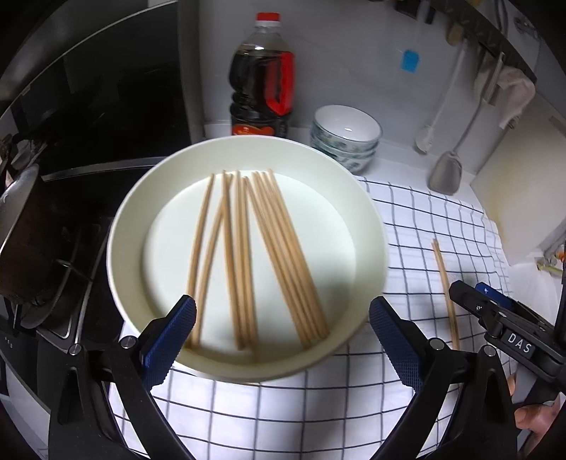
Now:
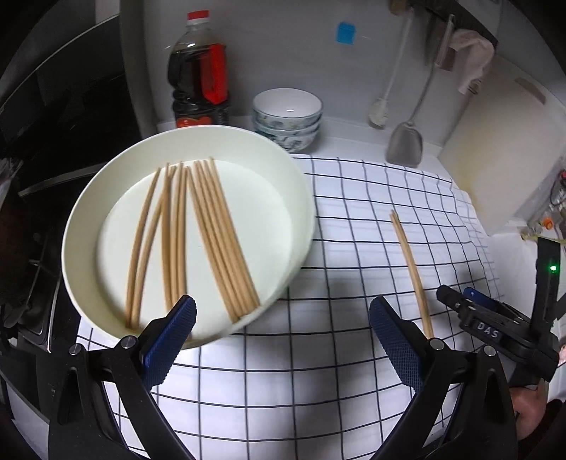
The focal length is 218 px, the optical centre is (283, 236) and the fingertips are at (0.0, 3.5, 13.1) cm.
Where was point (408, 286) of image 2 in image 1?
[444, 312]
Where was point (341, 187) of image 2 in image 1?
[392, 213]
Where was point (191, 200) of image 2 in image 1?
[254, 213]
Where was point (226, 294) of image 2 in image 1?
[298, 320]
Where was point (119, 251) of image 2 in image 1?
[168, 259]
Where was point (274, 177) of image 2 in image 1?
[337, 199]
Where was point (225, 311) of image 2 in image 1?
[297, 336]
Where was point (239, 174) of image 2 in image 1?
[300, 191]
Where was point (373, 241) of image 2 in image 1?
[418, 269]
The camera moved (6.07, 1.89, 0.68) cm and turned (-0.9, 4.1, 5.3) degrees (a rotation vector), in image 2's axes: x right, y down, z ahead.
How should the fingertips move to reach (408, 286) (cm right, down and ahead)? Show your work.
In image 1: (444, 312)
Lens distortion: too large to triangulate
Depth: about 25.6 cm
Right of the camera: about 17.1 cm
Down from the camera: about 6.8 cm
From the fingertips = (right, down, depth) - fingertips = (17.1, 6.8, 25.6) - (0.0, 3.5, 13.1) = (17.1, 3.3, 12.5) cm
Between the fingers? no
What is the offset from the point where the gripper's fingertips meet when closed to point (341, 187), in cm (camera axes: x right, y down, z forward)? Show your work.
In image 1: (392, 213)
Lens distortion: too large to triangulate
Depth: about 33.6 cm
Right of the camera: about 9.5 cm
Down from the camera: about -7.9 cm
From the fingertips = (right, down, depth) - fingertips = (9.5, -7.9, 33.6) - (0.0, 3.5, 13.1) = (9.5, -11.4, 20.5) cm
Between the fingers? no
